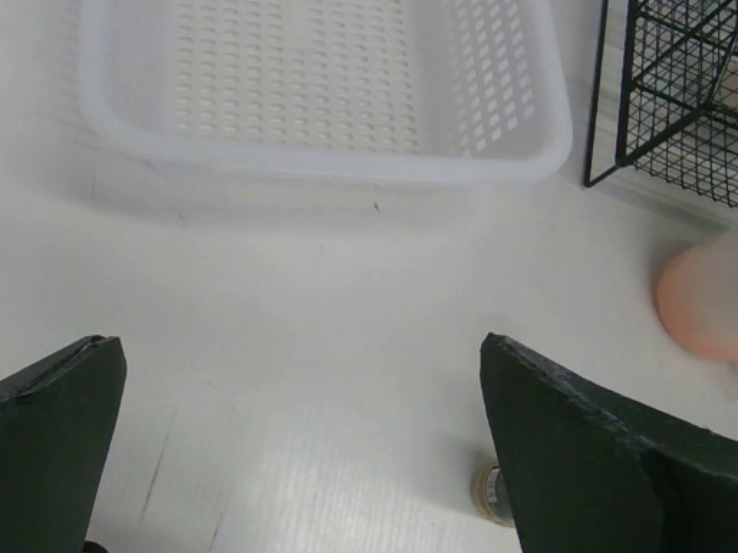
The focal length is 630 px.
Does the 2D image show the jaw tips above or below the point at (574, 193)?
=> below
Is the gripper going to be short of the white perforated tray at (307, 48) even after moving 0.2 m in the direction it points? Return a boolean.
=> true
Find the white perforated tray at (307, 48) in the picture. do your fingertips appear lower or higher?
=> lower
